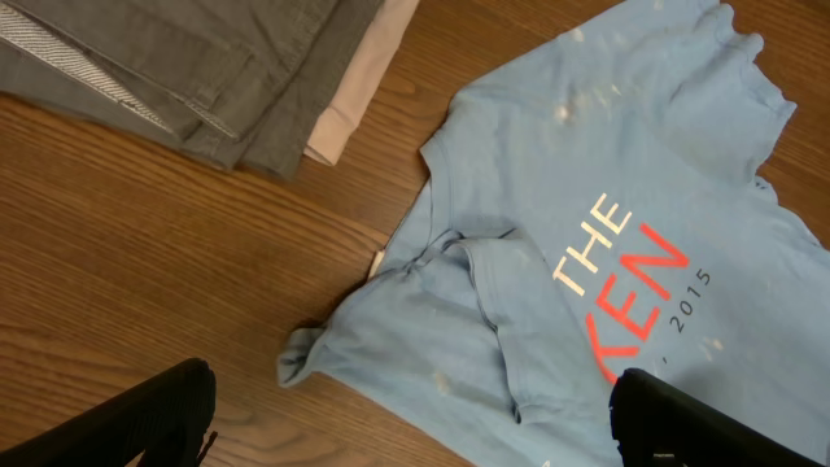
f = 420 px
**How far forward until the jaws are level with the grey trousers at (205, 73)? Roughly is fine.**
It's 19 cm.

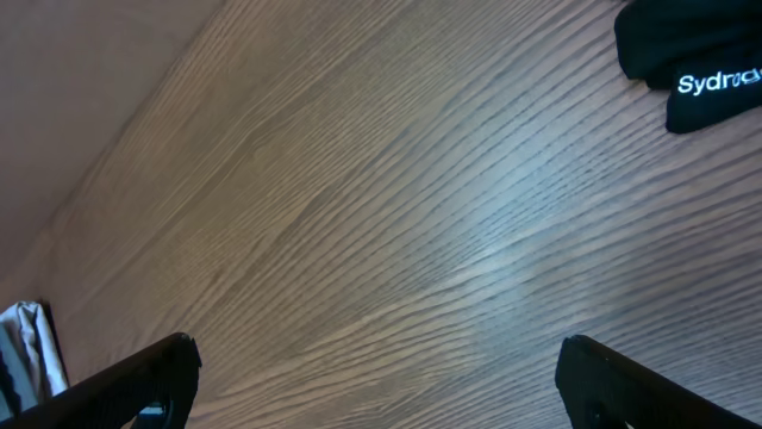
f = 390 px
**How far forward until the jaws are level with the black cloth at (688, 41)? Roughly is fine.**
It's 15 cm.

